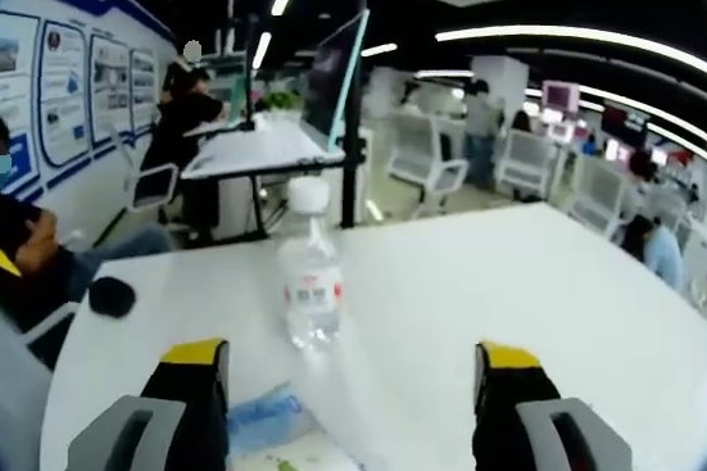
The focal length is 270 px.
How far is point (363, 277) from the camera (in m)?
0.394
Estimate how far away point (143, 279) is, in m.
0.340
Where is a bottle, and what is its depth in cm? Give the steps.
Location: (307, 256)
Opposite edges: (281, 265), (338, 259)
Size in the image = √((338 − 281)² + (265 − 259)²) = 57 px
Real size ≈ 5.0 cm
Depth = focal length × real size / size in the image = 270 × 5.0 / 57 = 23.7 cm
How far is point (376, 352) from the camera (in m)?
0.274
